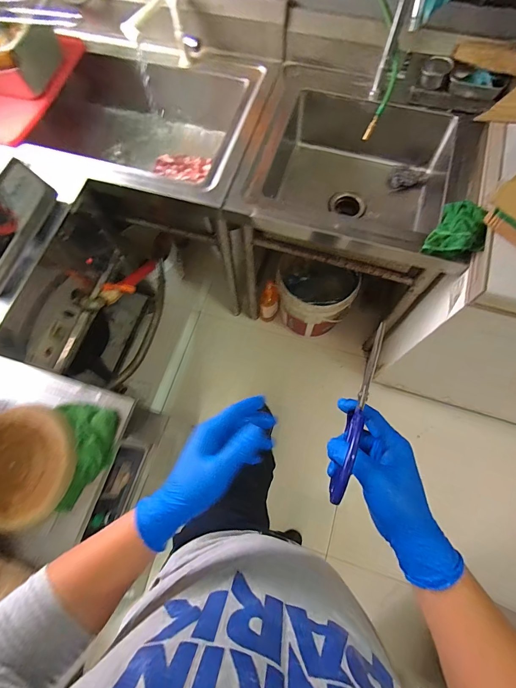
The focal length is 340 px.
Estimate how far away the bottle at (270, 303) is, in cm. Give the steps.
Edges: (271, 280), (267, 322)
Real size across the view: about 19.1 cm
Apparent size = sqrt((271 - 267)^2 + (322 - 280)^2) = 42 px
Depth = focal length * real size / apparent size = 340 * 19.1 / 42 = 154.6 cm
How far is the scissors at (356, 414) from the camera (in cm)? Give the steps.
Edges: (382, 321), (333, 505)
Real size across the view: about 20.7 cm
Apparent size = sqrt((382 - 333)^2 + (505 - 321)^2) = 190 px
Depth = focal length * real size / apparent size = 340 * 20.7 / 190 = 37.0 cm
